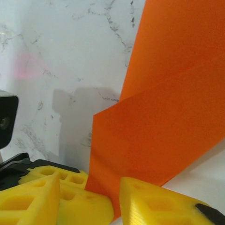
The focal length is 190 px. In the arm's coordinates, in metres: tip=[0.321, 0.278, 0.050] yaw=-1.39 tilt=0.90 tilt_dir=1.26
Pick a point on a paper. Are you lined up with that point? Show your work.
Paper: pixel (164, 117)
Going straight down, the gripper lands at: (117, 175)
Gap right in the image ≈ 0.025 m
Gap up in the image ≈ 0.034 m
Image right, in the arm's axes = (cos(yaw), sin(yaw)) = (cos(-1.39), sin(-1.39)) = (0.180, -0.984)
Image up, in the arm's axes = (-sin(yaw), cos(yaw)) = (0.984, 0.180)
Move = gap right * image right + gap up * image up = 0.025 * (0.180, -0.984) + 0.034 * (0.984, 0.180) = (0.038, -0.018) m
New position = tip + move = (0.321, 0.278) + (0.038, -0.018) = (0.359, 0.260) m
Distance to move = sqrt(0.038^2 + (-0.018)^2) = 0.042 m
Lined up (within 0.02 m)? 0.042 >= 0.02, so no
